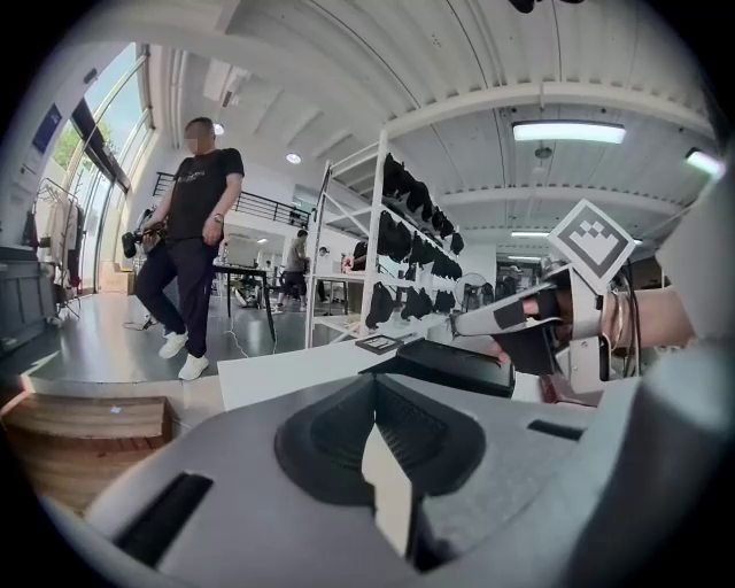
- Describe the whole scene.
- This is a wide fisheye view of a bright indoor space with a white ceiling, tall windows on the left and a white rack full of black items. A gripper with dark jaws fills the foreground, and another gripper-like device with a black-and-white marker is held up on the right. A person carrying dark equipment walks on the left, and there are tables and other people further back.
- The box at (455,362) is how far from the camera? Reply in plain English.
- Its depth is about 33.4 cm.
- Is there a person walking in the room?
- Yes, on the left side.
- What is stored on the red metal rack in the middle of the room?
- The rack is white, not red, and it holds rows of black items.
- The point at (527,349) or the point at (401,190), farther from camera? Reply in plain English.
- It's the point at (401,190).
